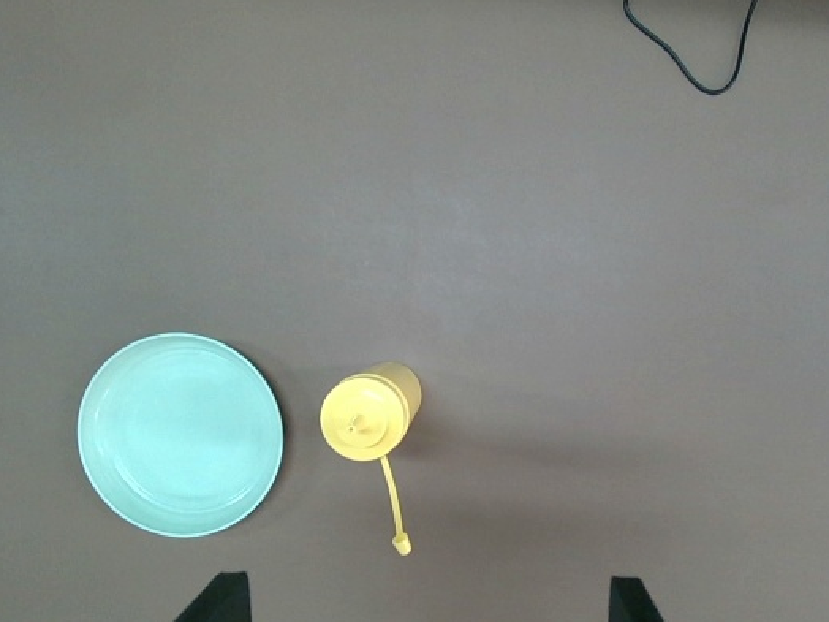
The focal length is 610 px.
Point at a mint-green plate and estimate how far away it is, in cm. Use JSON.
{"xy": [181, 436], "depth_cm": 60.3}
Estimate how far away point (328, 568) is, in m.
0.621
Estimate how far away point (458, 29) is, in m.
0.584
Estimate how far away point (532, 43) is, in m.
0.585
